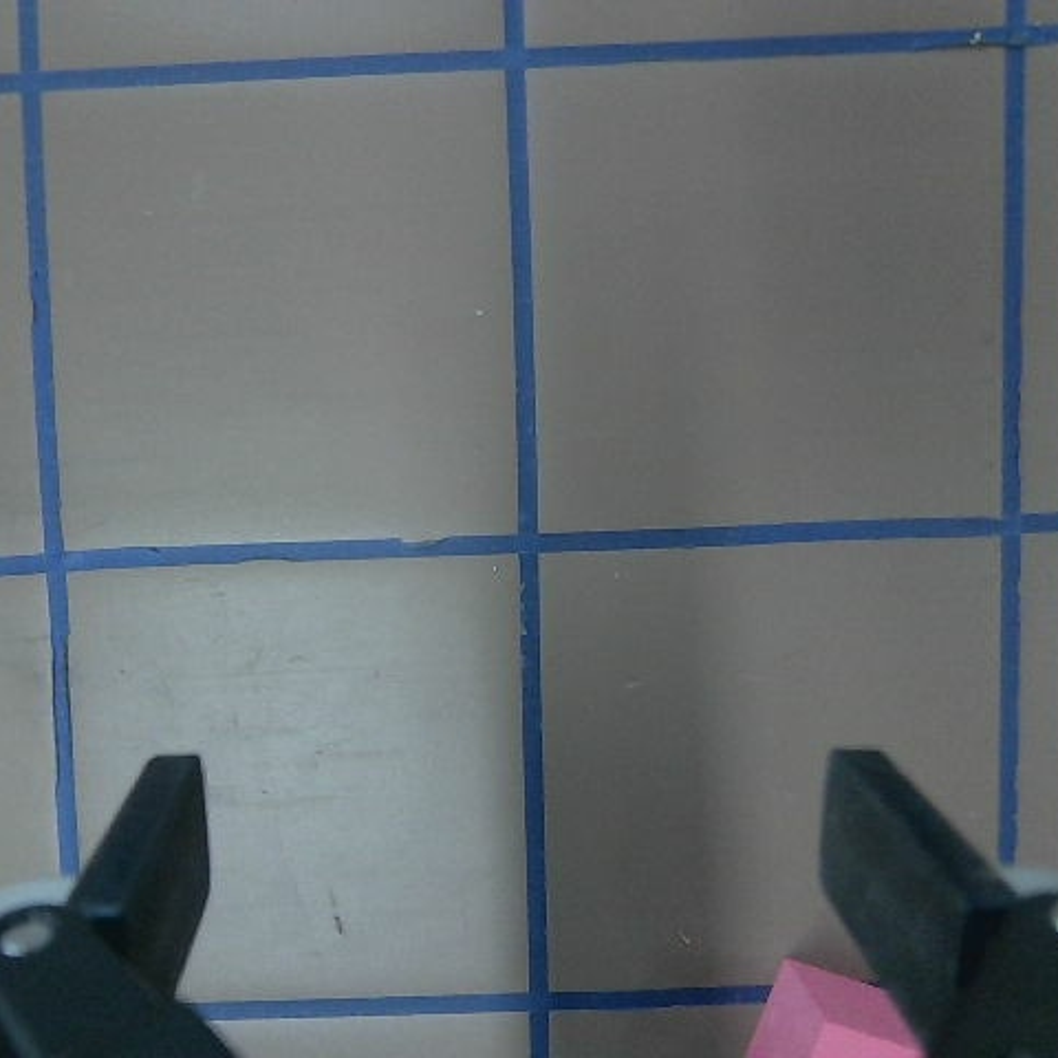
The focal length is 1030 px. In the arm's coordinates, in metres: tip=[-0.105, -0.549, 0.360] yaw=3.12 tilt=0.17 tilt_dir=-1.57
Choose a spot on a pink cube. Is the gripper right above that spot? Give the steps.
Pink cube: pixel (821, 1015)
Spot straight below the gripper: (481, 575)
Offset right in the image ≈ 0.153 m
Offset up in the image ≈ -0.200 m
Image right, in the arm's axes = (cos(yaw), sin(yaw)) = (cos(3.12), sin(3.12)) = (-1.000, 0.022)
Image up, in the arm's axes = (-sin(yaw), cos(yaw)) = (-0.022, -1.000)
Move = offset right · image right + offset up · image up = 0.153 · (-1.000, 0.022) + (-0.200) · (-0.022, -1.000) = (-0.149, 0.203) m
New position = tip + move = (-0.105, -0.549) + (-0.149, 0.203) = (-0.254, -0.346) m
Length of the move = √((-0.149)² + 0.203²) = 0.252 m
Lined up (within 0.02 m)? 0.252 ≥ 0.02, so no
